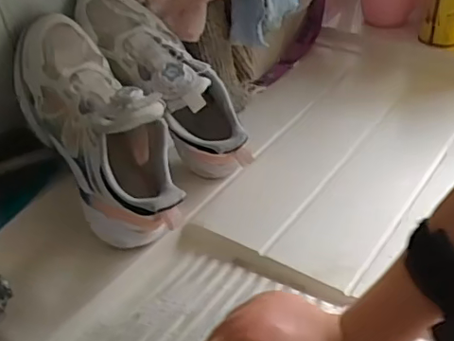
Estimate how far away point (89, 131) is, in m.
0.465
